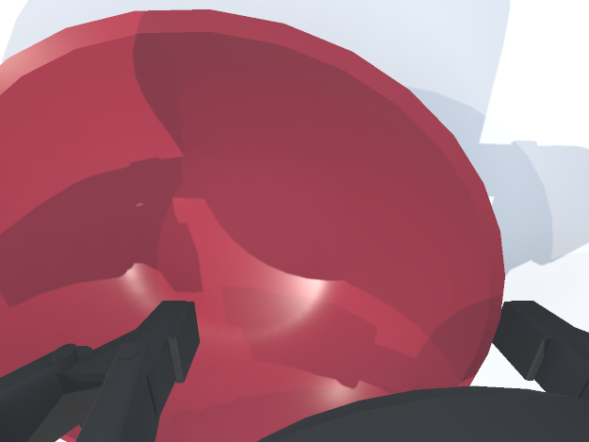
The camera sees the bowl seen at (237, 218) at a depth of 9.1 centimeters.
Between the spot at pixel (438, 90) and the spot at pixel (180, 283), the one that lies farther from the camera is the spot at pixel (180, 283).
Of the two, the spot at pixel (272, 302) and the spot at pixel (495, 97), the farther is the spot at pixel (272, 302).
The spot at pixel (253, 329) sits 10.9 centimeters from the camera.
Measured from the camera, the spot at pixel (166, 269) is 9.9 centimeters away.
